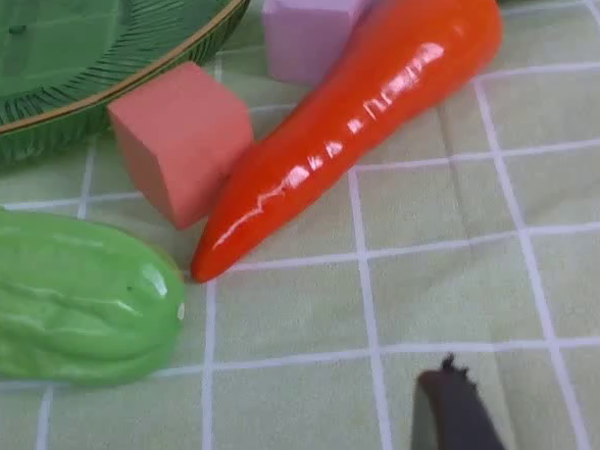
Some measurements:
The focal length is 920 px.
Q1. depth check: the spot at pixel x=170, y=153 beyond the spot at pixel x=376, y=4? Return a boolean.
A1. false

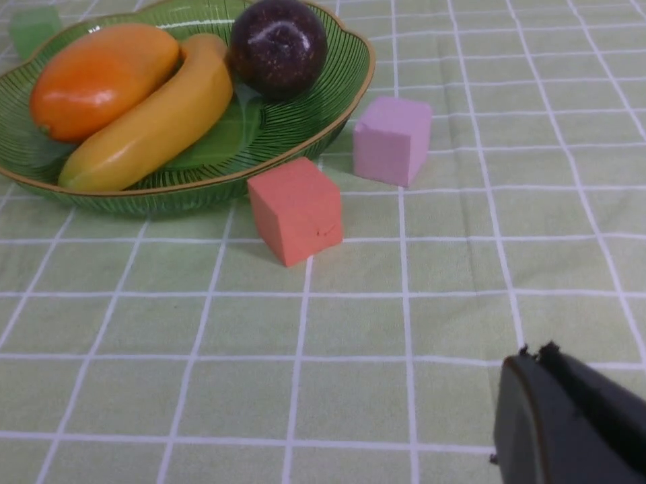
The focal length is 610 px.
Q2. depth check: the spot at pixel x=87, y=406 beyond the spot at pixel x=385, y=86? Return a boolean.
A2. false

